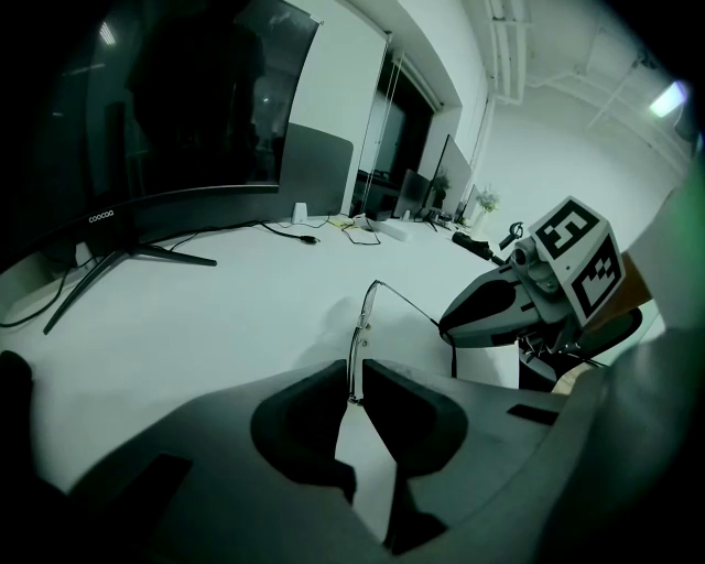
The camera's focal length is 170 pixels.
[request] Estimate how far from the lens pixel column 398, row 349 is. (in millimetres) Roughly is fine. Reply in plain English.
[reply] The distance from the camera to pixel column 398, row 349 is 186 millimetres.
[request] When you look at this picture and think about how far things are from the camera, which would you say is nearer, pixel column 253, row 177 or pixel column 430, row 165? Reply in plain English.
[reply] Looking at pixel column 253, row 177 and pixel column 430, row 165, the camera sits closer to pixel column 253, row 177.
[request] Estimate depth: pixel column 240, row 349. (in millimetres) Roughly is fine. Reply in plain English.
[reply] Pixel column 240, row 349 sits 143 millimetres from the camera.
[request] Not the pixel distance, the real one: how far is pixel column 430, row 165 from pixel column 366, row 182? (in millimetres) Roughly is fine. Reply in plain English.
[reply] The estimated distance from pixel column 366, row 182 to pixel column 430, row 165 is 785 millimetres.
